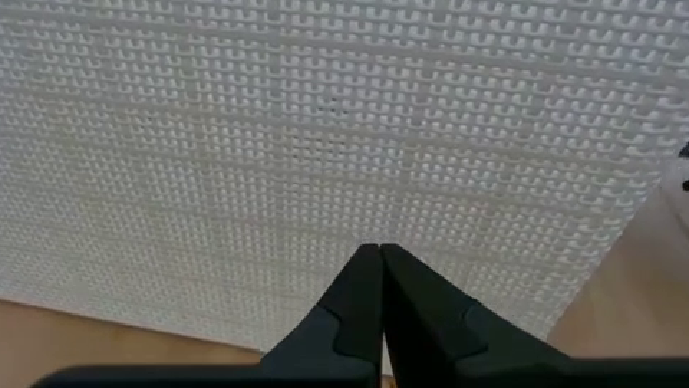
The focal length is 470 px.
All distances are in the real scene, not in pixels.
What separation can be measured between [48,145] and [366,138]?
11.6 centimetres

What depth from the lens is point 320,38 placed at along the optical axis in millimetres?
122

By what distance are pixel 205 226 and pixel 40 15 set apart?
0.292ft

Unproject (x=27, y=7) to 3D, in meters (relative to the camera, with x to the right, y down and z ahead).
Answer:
(-0.091, -0.053, 0.128)

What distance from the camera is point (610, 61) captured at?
11.5cm

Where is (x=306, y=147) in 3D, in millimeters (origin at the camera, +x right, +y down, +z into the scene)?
(-12, -15, 147)

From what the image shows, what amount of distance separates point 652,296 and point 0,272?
368 mm

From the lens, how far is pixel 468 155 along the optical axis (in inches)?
5.53

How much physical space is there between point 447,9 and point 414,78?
0.066ft

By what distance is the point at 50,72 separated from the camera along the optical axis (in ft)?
0.466

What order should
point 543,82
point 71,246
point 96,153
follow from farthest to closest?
point 71,246 > point 96,153 > point 543,82

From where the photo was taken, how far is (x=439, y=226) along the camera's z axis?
16.1cm

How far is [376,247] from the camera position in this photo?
105mm

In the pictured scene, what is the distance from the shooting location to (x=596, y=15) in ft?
0.356

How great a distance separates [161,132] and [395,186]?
79 millimetres

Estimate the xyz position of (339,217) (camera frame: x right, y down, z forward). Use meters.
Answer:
(-0.002, 0.008, 0.166)

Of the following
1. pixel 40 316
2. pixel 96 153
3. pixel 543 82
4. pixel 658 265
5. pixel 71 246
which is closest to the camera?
pixel 543 82

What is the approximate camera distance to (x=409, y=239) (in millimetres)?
167

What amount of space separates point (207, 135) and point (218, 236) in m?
0.049

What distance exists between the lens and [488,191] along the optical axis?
0.148 m

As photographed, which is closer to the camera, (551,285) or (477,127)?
(477,127)

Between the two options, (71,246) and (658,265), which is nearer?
(71,246)

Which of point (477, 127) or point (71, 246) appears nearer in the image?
point (477, 127)
